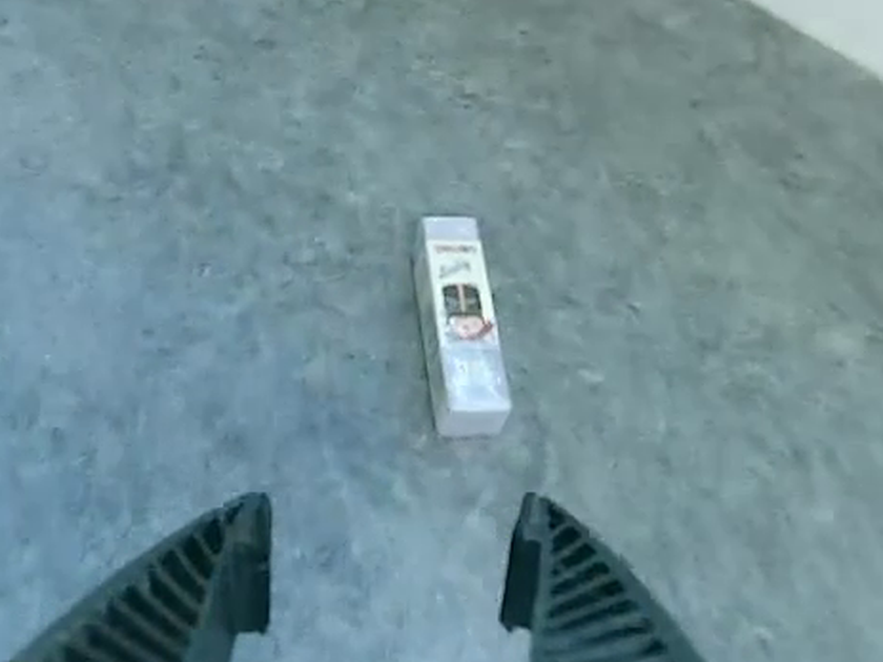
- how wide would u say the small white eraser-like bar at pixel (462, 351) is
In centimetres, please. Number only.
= 2.0
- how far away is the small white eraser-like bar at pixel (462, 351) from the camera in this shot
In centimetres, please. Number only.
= 22.2
